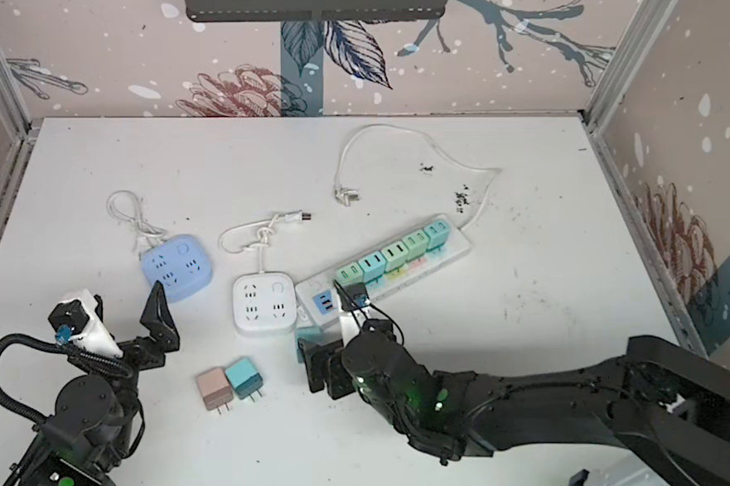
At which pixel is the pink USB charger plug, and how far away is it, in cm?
(214, 385), 87.0 cm
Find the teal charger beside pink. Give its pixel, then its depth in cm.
(245, 379), 86.8 cm
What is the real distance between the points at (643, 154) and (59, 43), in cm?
110.4
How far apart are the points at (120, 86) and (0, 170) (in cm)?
29.7
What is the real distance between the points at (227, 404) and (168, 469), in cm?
12.2
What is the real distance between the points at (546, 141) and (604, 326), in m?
0.386
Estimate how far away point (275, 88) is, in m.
1.227
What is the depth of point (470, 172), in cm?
114.2
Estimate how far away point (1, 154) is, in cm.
123.3
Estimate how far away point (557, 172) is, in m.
1.136
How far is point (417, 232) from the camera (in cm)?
96.7
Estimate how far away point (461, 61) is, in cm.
118.0
